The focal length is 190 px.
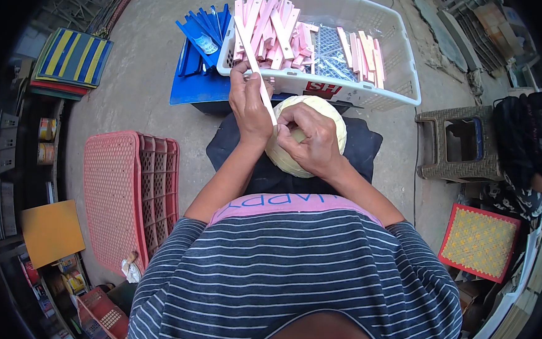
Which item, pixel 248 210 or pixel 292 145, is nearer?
pixel 248 210

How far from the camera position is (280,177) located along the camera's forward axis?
41.0 centimetres

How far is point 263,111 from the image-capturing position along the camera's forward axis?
226 mm

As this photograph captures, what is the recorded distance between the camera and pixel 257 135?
247 mm

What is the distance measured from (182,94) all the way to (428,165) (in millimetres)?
1101

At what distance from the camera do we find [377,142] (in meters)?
0.44

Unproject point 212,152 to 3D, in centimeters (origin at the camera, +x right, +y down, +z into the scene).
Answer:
(-14.5, -4.3, 45.5)

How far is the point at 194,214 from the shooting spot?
293mm

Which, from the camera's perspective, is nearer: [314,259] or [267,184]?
[314,259]

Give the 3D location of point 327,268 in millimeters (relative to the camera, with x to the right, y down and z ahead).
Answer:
(56, 97, 163)

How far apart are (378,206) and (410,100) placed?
285 millimetres

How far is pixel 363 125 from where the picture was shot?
1.328ft

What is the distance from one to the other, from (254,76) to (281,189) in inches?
8.93

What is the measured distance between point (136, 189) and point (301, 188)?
54.9 cm

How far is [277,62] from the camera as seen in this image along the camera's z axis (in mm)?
375

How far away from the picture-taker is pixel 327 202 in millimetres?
217

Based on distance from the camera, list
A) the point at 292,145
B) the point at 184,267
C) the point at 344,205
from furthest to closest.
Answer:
the point at 292,145
the point at 344,205
the point at 184,267

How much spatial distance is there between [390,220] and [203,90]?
579mm

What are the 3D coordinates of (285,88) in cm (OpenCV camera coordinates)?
(3.7, -21.6, 47.2)

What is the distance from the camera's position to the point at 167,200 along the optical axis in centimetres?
75.4

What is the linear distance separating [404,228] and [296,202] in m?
0.19

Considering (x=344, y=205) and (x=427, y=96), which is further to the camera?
(x=427, y=96)

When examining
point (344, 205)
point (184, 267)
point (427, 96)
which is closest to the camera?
point (184, 267)
